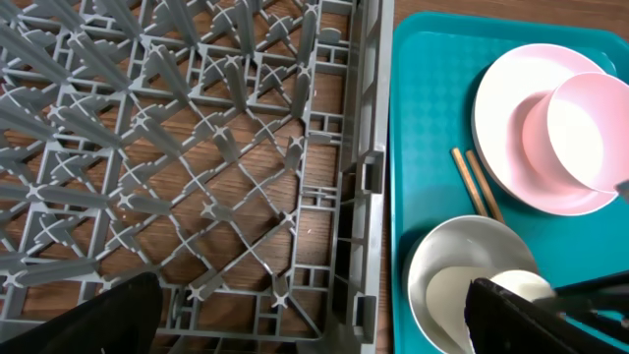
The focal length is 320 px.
If this photo were mirrored side-to-side, on which side of centre would the white plate at (511, 147) be: left or right? -> left
If you were moving the pinkish-white bowl at (590, 128) instead, would you move it right or left, as the camera sees it, to put it dead centre? -> left
A card covers exactly one half of the image, left or right. Which half must it be if the part of the pinkish-white bowl at (590, 128) is showing? -> left
